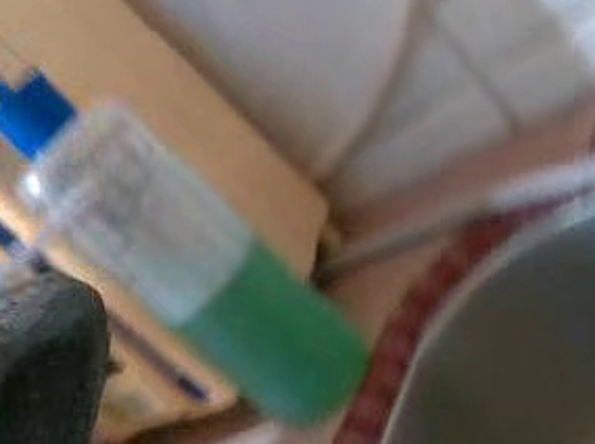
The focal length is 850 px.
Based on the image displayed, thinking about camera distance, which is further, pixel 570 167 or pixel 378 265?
pixel 378 265

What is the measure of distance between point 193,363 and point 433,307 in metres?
0.120

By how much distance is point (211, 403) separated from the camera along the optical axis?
1.385 feet

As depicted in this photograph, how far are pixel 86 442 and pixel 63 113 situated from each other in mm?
274

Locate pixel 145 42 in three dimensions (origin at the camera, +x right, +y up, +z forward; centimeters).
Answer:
(-8.4, 9.9, 46.5)

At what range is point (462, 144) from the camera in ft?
1.579

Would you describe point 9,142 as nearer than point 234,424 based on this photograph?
Yes

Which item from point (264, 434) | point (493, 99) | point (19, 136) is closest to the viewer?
point (19, 136)

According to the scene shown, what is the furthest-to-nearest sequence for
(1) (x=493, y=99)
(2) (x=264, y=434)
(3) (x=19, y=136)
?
(1) (x=493, y=99) > (2) (x=264, y=434) > (3) (x=19, y=136)

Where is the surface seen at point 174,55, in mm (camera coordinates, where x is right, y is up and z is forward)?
(-70, 95, 478)

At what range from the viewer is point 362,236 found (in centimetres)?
49.5

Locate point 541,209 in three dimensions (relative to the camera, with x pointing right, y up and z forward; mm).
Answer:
(114, 6, 387)

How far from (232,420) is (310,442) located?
0.075 meters

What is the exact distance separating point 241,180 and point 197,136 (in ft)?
0.113

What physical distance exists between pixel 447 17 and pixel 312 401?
0.681 ft

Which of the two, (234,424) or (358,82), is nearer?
(234,424)

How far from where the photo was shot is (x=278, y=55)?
0.491m

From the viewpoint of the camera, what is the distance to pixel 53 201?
34.0 cm

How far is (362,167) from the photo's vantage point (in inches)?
20.48

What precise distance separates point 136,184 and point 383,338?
142mm

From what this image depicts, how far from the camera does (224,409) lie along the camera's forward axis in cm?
45.7

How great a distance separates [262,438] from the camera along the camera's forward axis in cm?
40.7

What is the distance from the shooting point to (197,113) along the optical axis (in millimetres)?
471
